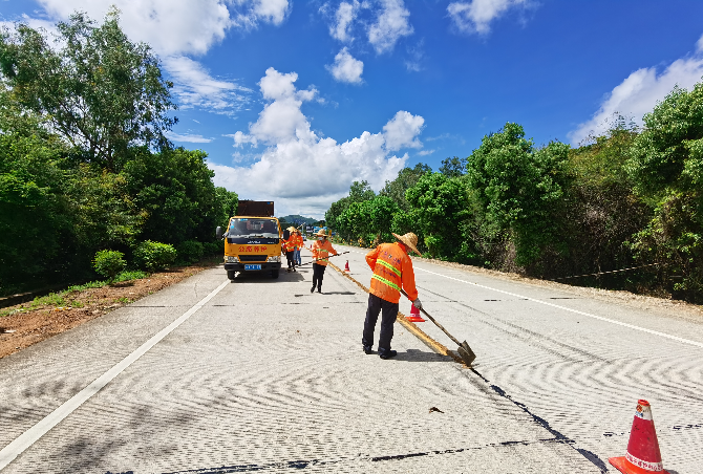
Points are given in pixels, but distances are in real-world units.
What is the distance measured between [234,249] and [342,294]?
485cm

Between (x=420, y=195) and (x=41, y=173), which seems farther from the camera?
(x=420, y=195)

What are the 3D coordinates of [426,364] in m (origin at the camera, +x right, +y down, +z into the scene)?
(0.92, 1.57, 4.88)

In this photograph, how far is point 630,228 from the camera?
1560 centimetres

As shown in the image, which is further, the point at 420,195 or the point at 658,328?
the point at 420,195

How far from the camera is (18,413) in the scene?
3455 mm

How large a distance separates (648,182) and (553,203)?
16.9ft

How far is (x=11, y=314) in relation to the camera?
8.69 m

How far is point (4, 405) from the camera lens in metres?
3.62

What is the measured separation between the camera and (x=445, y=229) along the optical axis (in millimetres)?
29625

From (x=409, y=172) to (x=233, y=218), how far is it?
67951 millimetres

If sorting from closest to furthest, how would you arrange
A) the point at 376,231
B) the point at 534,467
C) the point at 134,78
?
the point at 534,467
the point at 134,78
the point at 376,231

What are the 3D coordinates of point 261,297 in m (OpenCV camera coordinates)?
(-2.32, 1.56, 10.26)

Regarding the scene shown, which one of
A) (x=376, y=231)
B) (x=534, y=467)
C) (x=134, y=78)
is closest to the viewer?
(x=534, y=467)

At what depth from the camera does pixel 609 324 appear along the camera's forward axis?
287 inches

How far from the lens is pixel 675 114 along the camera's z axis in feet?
33.4

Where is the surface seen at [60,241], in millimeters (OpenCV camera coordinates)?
(-11595, 188, 15789)

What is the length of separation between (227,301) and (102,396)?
5.85 metres

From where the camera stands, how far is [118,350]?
5.36 metres

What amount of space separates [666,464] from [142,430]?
12.6 feet

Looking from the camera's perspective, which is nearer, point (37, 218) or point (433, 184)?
point (37, 218)

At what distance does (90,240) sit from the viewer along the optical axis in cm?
1691

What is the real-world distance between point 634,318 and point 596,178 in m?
9.99
